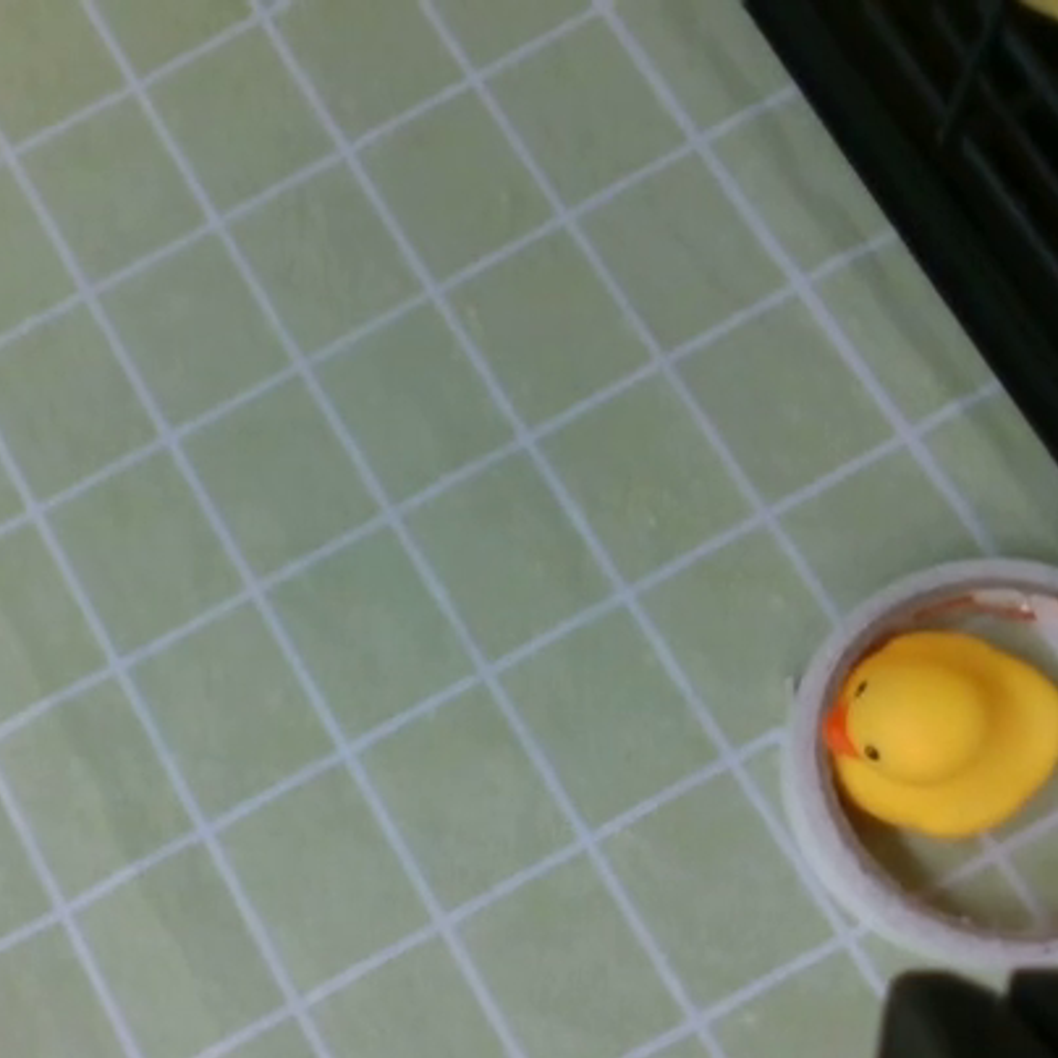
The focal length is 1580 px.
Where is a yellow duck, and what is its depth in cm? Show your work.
Location: (946, 726)
Endpoints: (844, 687), (1041, 785)
Size in pixels = √((1041 - 844)² + (785 - 687)²) = 220 px
Real size ≈ 5.0 cm
Depth = focal length · real size / size in pixels = 1580 · 5.0 / 220 = 35.9 cm
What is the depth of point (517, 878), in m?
0.38
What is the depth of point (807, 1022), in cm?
36.9
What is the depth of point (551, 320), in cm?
40.8
